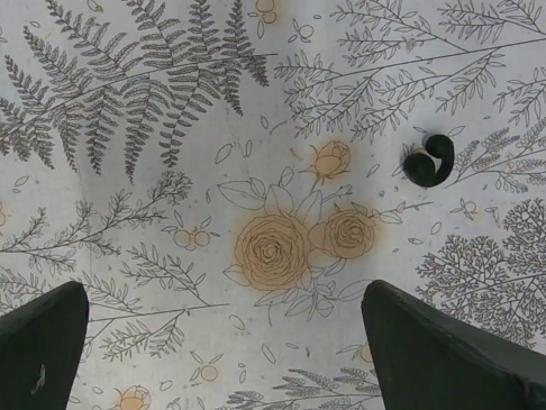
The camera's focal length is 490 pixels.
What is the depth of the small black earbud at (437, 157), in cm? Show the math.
Physical span ≈ 2.7 cm
Edge pixels: (411, 181), (453, 144)
Span in the image = √((453 − 411)² + (181 − 144)²) = 56 px
Distance from the camera = focal length × physical span / span in the image = 490 × 2.7 / 56 = 23.6 cm
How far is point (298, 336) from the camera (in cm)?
26.5
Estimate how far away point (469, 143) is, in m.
0.245
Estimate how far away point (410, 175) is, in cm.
24.2
